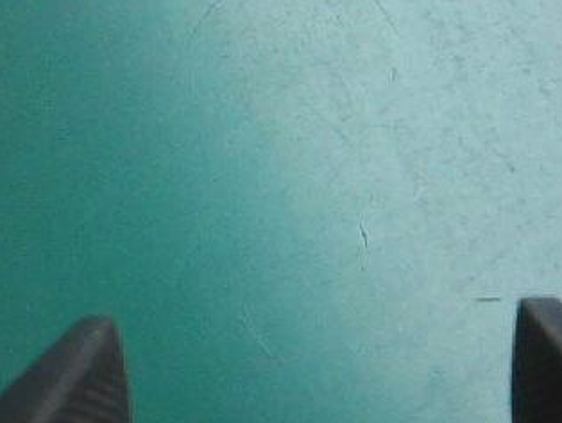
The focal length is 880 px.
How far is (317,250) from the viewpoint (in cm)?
33.9

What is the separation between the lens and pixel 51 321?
1.143ft

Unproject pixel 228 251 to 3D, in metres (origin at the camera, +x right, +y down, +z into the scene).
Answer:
(-0.020, 0.015, 0.345)

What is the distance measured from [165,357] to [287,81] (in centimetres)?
11.9

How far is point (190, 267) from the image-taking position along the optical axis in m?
0.345

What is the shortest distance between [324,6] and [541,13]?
0.089 metres

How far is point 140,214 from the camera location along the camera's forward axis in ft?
1.163

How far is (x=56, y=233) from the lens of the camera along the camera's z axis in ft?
1.174

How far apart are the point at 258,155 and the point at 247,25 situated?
0.192 ft

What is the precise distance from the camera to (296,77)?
1.181 feet

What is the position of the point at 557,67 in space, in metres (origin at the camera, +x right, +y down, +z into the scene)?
(0.109, -0.057, 0.344)

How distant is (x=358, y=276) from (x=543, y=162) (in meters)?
0.083

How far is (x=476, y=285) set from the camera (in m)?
0.326

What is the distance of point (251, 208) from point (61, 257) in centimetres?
7.7

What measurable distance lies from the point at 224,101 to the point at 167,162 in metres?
0.034

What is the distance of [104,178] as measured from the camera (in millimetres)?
361

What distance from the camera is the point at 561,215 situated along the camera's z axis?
32.8 cm

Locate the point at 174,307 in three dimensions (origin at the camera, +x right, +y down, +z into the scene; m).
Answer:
(-0.040, 0.036, 0.342)
